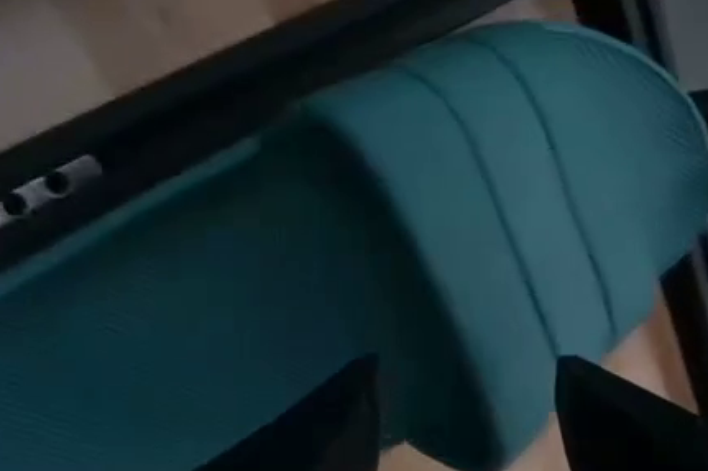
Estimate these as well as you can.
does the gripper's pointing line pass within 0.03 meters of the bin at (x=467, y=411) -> Yes.
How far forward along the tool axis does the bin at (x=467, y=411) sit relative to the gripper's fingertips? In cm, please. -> 0.9 centimeters.
